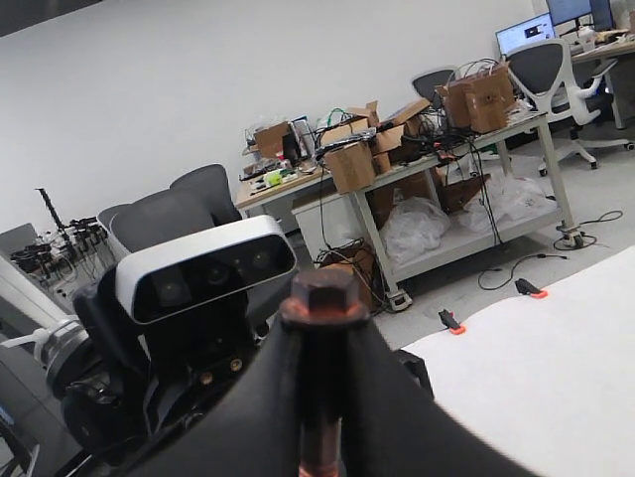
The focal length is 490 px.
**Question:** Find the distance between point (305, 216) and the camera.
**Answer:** Point (305, 216) appears at a camera distance of 277.0 cm.

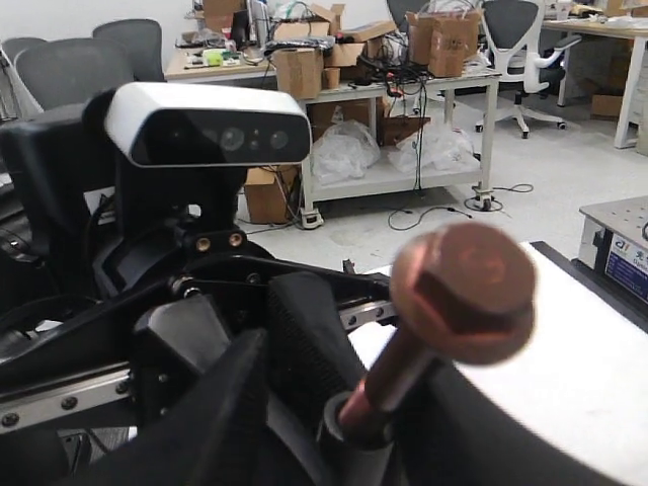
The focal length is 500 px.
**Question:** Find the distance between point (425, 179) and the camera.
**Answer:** Point (425, 179) appears at a camera distance of 240.4 cm.

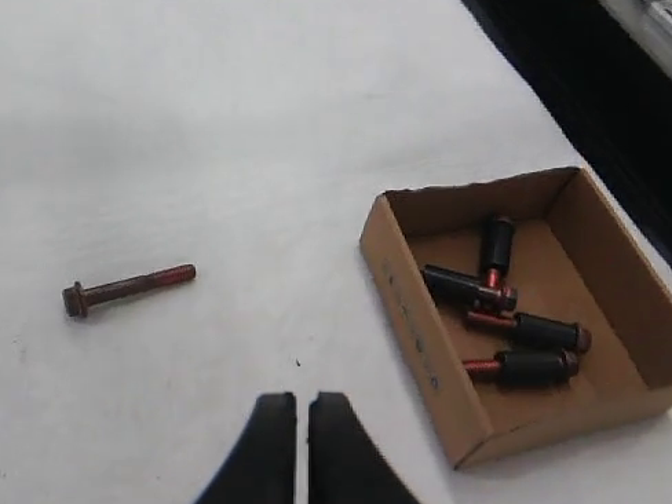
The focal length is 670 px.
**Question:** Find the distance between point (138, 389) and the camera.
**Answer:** Point (138, 389) appears at a camera distance of 35.4 cm.

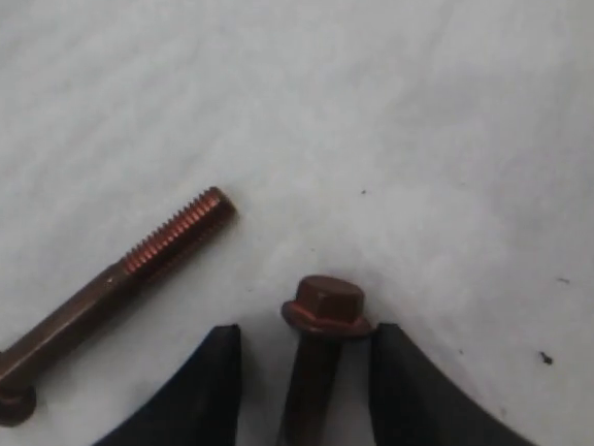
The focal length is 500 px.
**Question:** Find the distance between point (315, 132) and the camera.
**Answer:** Point (315, 132) appears at a camera distance of 11.9 cm.

